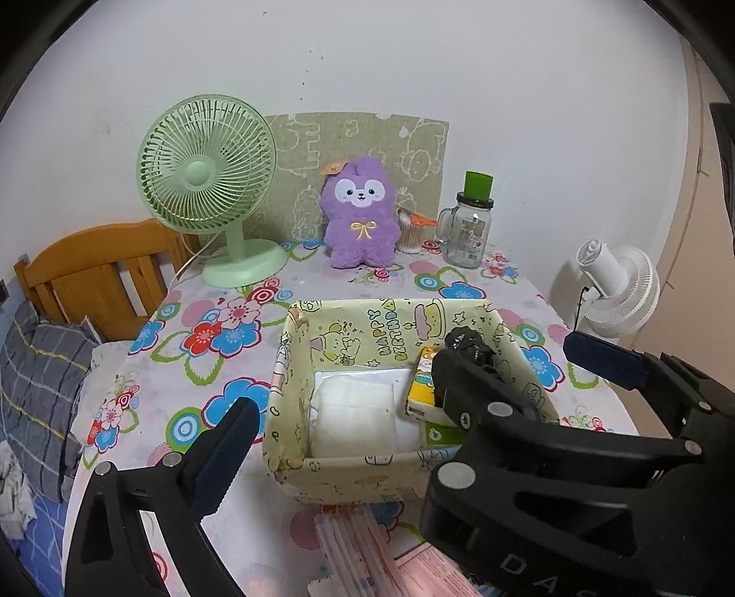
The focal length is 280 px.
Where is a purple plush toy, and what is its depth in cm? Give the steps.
Location: (363, 233)
Opposite edges: (327, 217), (394, 209)
Apparent span = √((394 - 327)² + (217 - 209)²) = 67 px
Real span ≈ 12.4 cm
Depth = focal length · real span / apparent span = 280 · 12.4 / 67 = 51.8 cm
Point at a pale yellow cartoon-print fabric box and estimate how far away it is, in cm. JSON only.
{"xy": [358, 334], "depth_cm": 27.0}
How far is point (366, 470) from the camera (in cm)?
13.8
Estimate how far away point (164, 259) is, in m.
0.562
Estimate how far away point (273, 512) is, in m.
0.188
